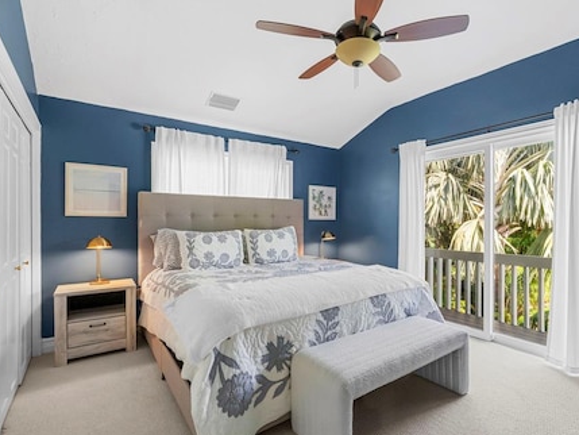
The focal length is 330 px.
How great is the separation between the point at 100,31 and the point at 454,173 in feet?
12.0

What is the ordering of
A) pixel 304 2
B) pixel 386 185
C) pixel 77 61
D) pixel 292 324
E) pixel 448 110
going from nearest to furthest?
pixel 292 324 → pixel 304 2 → pixel 77 61 → pixel 448 110 → pixel 386 185

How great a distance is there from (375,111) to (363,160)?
2.24 ft

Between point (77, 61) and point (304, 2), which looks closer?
point (304, 2)

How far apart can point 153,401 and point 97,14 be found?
9.01 feet

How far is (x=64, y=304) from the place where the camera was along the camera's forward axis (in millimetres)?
2769

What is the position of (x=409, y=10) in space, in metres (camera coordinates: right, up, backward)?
(0.90, 1.53, -2.46)

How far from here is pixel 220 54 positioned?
2974 millimetres

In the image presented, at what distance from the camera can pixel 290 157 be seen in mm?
4651

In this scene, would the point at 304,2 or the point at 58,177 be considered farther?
the point at 58,177

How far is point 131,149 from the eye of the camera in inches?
142

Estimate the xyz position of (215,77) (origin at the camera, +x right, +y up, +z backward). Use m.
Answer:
(-0.69, 1.32, -3.26)

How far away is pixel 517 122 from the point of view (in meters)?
2.97

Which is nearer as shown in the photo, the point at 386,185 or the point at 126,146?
the point at 126,146

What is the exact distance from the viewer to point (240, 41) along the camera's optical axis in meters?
2.83

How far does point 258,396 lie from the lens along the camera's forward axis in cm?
174

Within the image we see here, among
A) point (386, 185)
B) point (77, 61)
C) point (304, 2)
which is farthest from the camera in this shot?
point (386, 185)

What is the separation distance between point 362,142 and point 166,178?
8.73 feet

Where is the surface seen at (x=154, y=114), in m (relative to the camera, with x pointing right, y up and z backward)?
(-1.44, 1.10, -3.72)

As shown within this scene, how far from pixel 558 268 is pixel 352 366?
220 cm

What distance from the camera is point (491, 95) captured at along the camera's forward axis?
3198 millimetres

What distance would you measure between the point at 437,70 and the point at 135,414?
153 inches

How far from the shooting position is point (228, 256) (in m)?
3.25
